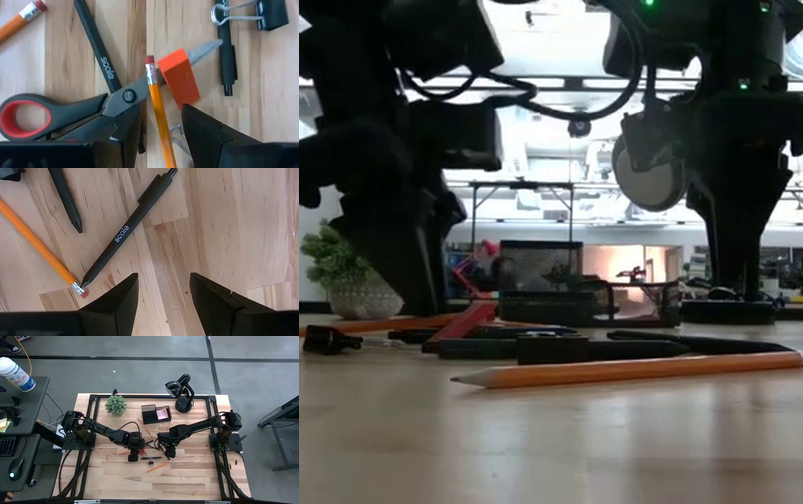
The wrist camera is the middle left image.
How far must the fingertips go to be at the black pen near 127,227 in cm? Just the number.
6.0

